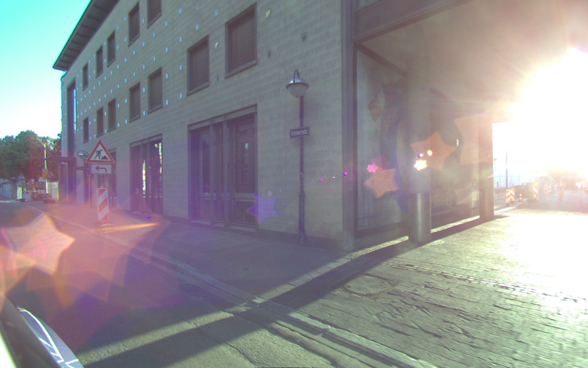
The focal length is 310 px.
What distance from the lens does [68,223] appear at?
43.0 ft

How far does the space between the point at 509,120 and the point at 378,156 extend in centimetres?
1104

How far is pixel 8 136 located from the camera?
244 ft

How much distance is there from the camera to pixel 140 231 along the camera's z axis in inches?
393

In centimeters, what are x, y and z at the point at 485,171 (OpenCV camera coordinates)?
(765, -43, 1191)

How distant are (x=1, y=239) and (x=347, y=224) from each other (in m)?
10.0

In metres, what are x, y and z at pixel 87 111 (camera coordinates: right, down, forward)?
(-13.88, -4.73, 20.95)

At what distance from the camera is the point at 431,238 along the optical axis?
704 cm

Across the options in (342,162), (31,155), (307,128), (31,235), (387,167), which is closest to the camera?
(342,162)

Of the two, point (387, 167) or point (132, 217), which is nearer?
point (387, 167)

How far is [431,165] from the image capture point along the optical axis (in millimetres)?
7065

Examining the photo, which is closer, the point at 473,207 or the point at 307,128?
the point at 307,128

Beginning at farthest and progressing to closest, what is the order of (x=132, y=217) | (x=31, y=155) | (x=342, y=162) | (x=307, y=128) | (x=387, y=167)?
1. (x=31, y=155)
2. (x=132, y=217)
3. (x=387, y=167)
4. (x=307, y=128)
5. (x=342, y=162)

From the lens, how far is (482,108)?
39.1 ft

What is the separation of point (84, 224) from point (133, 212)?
269 centimetres

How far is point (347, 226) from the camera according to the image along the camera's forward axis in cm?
606

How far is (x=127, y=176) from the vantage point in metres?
15.0

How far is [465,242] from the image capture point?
7.01 meters

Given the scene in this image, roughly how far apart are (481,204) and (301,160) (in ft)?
34.9

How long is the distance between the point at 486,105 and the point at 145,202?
1465 centimetres

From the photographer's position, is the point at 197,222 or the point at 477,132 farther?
the point at 477,132

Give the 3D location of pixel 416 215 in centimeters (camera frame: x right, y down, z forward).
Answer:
(347, 86, 834)

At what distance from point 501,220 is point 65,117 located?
31.8 metres
